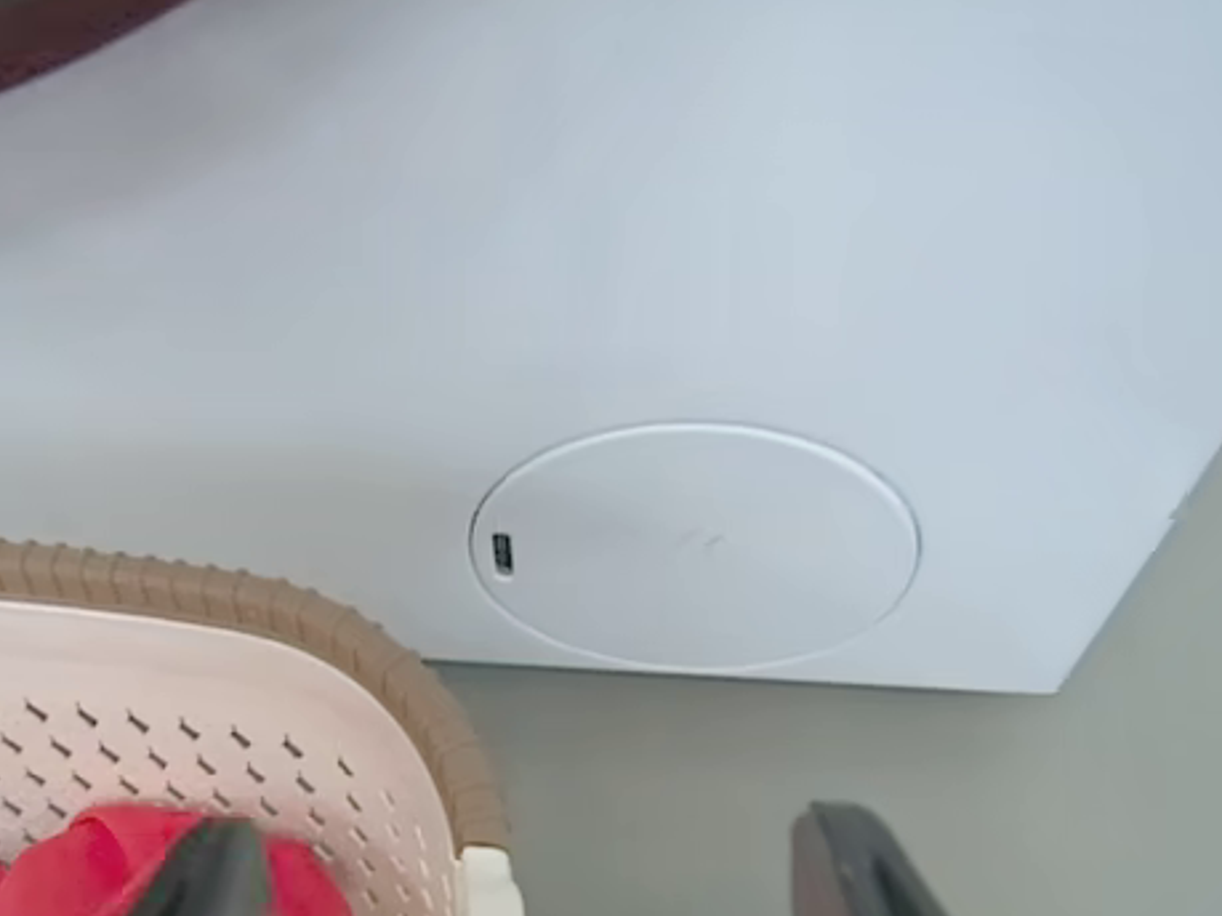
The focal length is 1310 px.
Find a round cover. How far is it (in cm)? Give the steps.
Position in the image: (693, 544)
Opposite edges: (469, 548), (919, 548)
Apparent size = 919 − 469 = 450 px
True size ≈ 10.1 cm
Depth = focal length × true size / apparent size = 1310 × 10.1 / 450 = 29.4 cm
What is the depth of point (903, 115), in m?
0.19
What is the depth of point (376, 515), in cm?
30.0
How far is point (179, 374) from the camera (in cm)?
26.6
